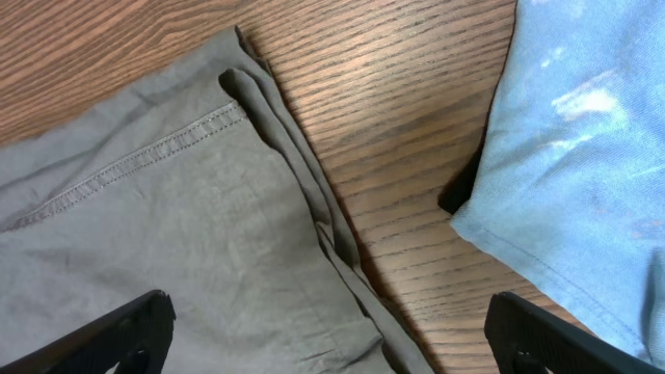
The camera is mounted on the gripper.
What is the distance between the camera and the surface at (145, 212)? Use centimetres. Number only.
22.2
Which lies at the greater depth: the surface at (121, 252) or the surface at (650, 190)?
surface at (121, 252)
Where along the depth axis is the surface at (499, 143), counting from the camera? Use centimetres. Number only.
15.5
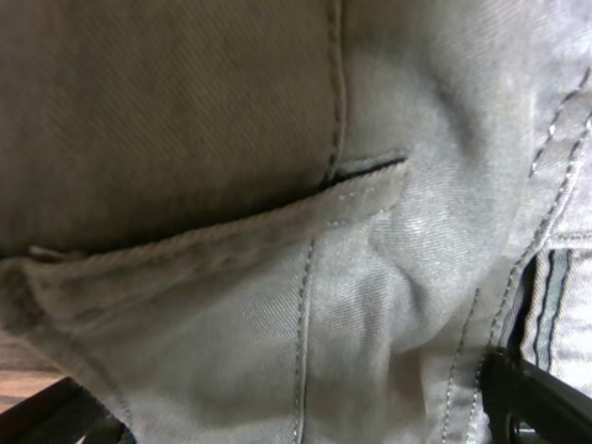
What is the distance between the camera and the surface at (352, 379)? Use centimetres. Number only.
8.4
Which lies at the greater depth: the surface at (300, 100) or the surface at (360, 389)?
surface at (360, 389)
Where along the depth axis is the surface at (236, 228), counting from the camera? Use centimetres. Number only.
6.8
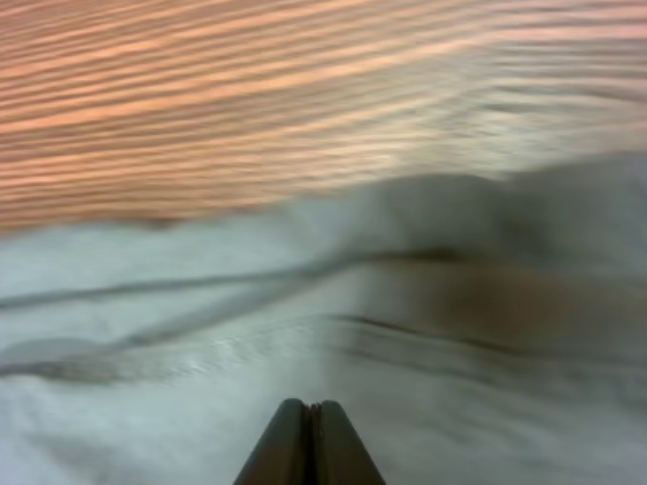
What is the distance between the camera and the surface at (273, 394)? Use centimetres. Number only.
16.8
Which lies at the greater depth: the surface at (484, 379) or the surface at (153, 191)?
surface at (153, 191)
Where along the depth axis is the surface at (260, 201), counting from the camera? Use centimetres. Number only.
16.8
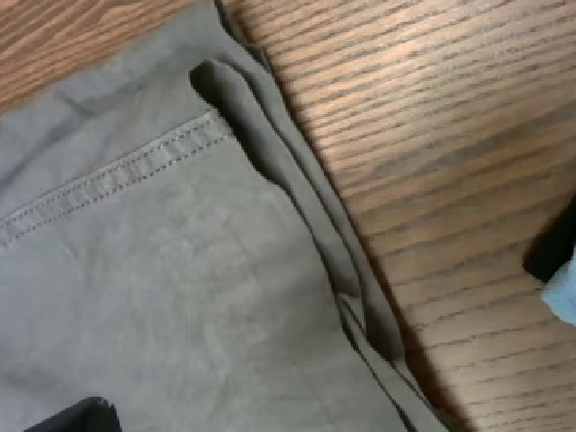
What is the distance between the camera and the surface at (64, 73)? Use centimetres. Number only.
21.7
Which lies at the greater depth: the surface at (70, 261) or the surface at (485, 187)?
surface at (70, 261)
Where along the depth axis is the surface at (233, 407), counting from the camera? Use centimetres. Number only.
22.6
